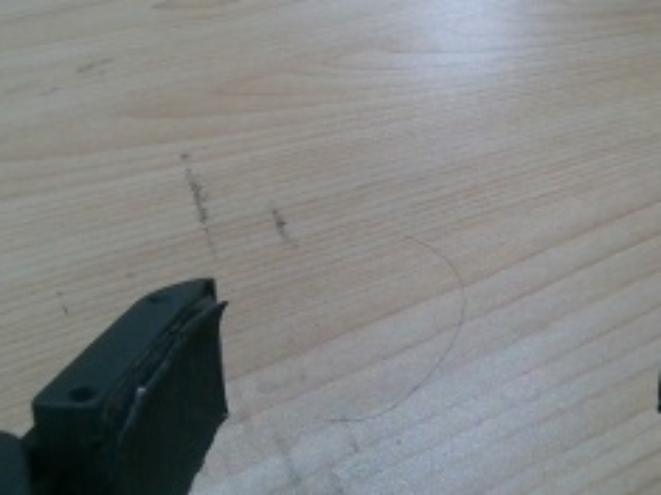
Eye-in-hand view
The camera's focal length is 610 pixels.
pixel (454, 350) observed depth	16.1 cm
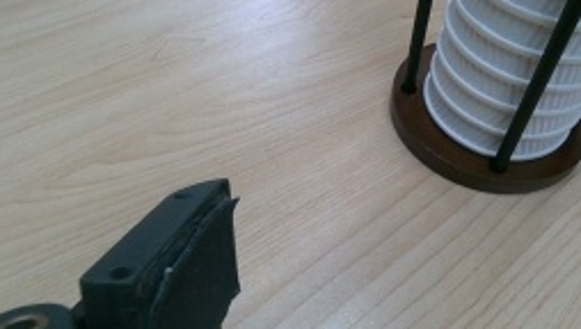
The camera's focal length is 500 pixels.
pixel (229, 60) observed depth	28.8 cm
